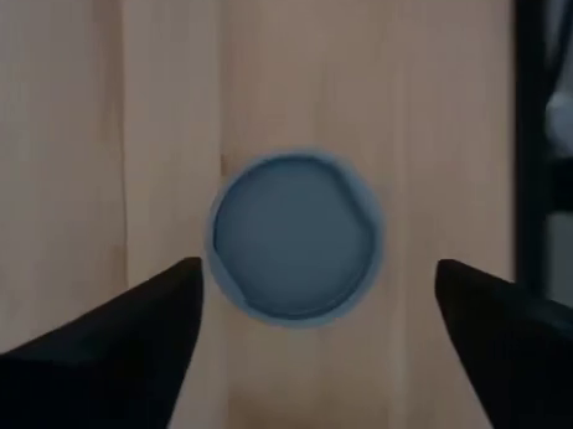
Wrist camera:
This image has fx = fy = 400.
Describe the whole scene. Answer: The camera looks down at a pale wooden surface with visible boards or grain, and a round grey-blue object with a rim rests near the middle. Two dark gripper fingers reach in from the lower corners. A dark strip runs down the right side, and the image is dim and slightly blurry.
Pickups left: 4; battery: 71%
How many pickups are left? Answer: There are 4 pickups left.
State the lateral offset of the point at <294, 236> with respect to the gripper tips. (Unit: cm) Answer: It's 0.9 cm left.
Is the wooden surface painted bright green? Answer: No, it is a light brown wood colour.
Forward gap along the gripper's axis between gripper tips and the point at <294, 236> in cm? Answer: 4.9 cm in the pointing direction.
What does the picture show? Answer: A round, grey-blue object with a raised rim sits on a wooden surface between two dark gripper fingers.
